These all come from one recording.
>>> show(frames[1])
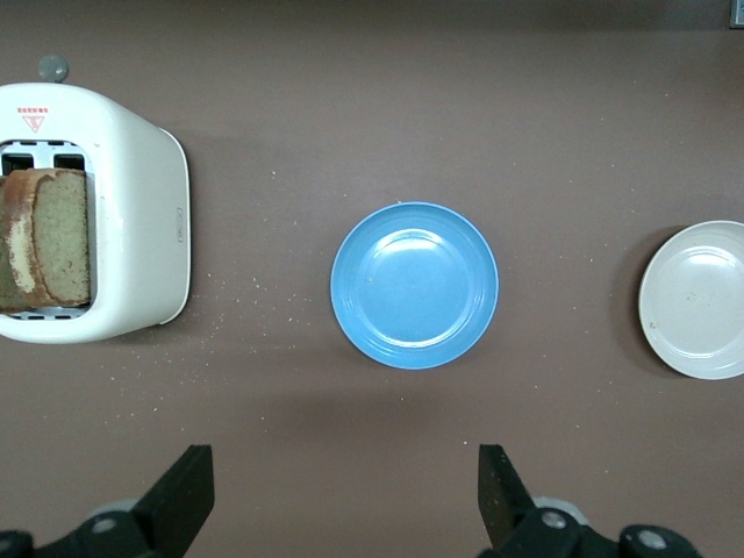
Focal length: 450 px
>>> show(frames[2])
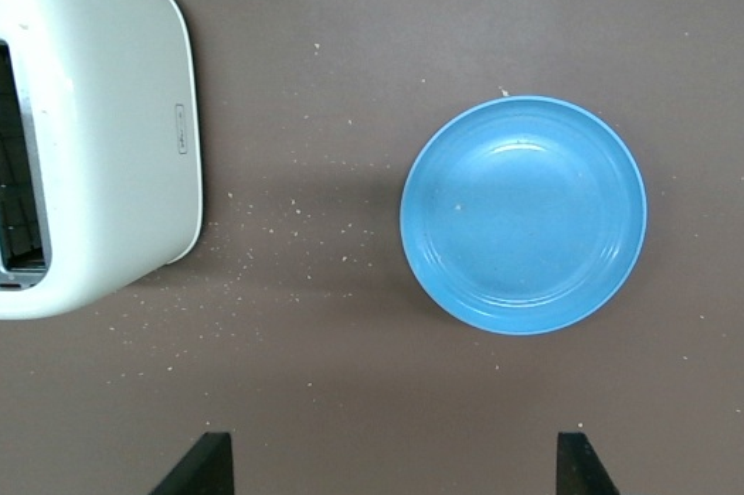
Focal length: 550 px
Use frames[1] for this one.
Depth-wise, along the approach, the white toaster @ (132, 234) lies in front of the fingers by 23.7 cm.
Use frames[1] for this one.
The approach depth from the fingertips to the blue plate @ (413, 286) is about 38.9 cm.
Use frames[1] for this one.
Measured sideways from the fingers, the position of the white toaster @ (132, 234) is 20.4 cm to the left.
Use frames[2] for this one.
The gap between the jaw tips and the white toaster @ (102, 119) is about 26.8 cm.
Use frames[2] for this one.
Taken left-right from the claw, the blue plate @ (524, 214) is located 8.8 cm to the right.
